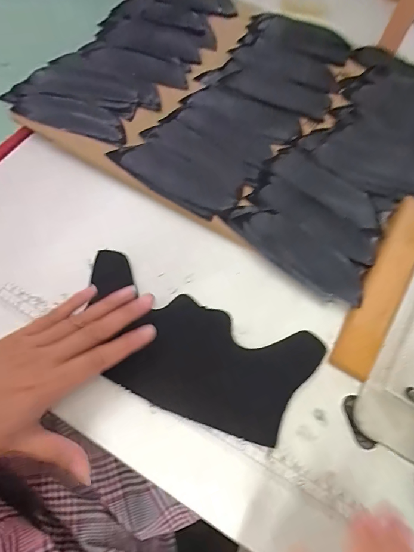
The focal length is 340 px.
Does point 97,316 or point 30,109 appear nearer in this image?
point 97,316

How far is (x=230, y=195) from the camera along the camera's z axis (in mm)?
357

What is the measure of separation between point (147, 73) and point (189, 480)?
0.434 m

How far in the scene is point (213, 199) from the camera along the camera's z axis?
0.354 m

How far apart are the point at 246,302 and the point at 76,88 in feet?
1.056

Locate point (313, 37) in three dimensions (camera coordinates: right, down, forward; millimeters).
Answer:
(142, -317, 457)

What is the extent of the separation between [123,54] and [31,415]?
42.7 cm

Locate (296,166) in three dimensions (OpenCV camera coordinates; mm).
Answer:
(98, -120, 377)

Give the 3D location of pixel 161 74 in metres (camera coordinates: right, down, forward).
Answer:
(-0.056, -0.246, 0.420)

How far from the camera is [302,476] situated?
0.266 m

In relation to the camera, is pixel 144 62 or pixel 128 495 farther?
pixel 144 62

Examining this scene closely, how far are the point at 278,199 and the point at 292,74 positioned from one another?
191mm

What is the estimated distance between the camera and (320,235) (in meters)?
0.342

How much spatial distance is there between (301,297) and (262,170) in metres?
0.146

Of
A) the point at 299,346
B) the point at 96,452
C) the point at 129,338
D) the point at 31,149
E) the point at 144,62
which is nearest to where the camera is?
the point at 129,338

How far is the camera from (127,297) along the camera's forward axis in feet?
0.945

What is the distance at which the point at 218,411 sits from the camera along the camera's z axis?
0.281 meters

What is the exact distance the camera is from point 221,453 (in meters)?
0.270

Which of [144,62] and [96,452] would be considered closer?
[96,452]

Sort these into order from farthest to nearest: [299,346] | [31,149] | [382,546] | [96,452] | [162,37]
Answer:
[162,37] → [31,149] → [96,452] → [299,346] → [382,546]

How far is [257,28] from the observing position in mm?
454

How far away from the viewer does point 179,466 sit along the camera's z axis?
0.265m

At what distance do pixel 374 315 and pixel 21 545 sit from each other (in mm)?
335
